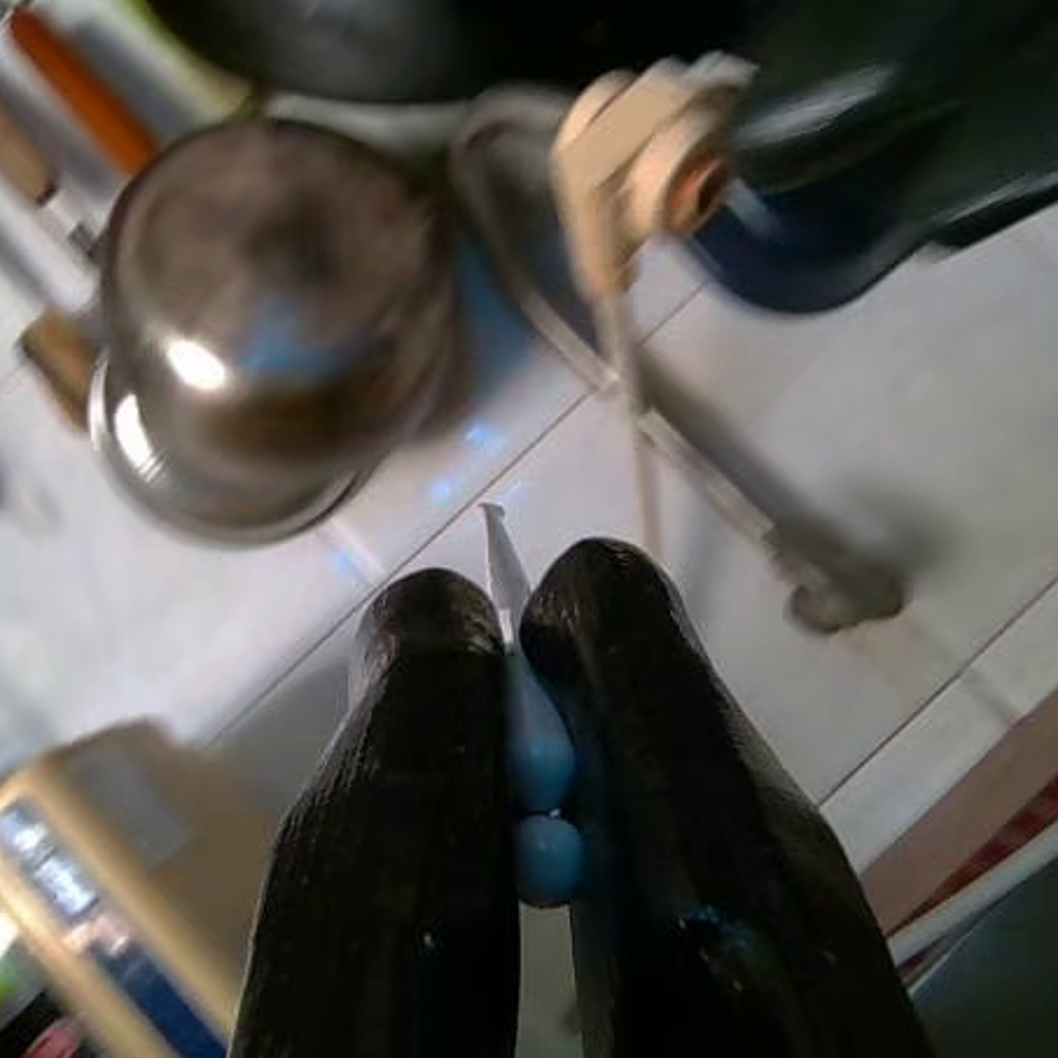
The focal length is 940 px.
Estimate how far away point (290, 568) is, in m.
0.530
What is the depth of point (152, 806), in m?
0.360
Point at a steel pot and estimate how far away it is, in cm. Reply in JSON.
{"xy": [276, 293], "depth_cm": 41.5}
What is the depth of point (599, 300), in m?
0.370
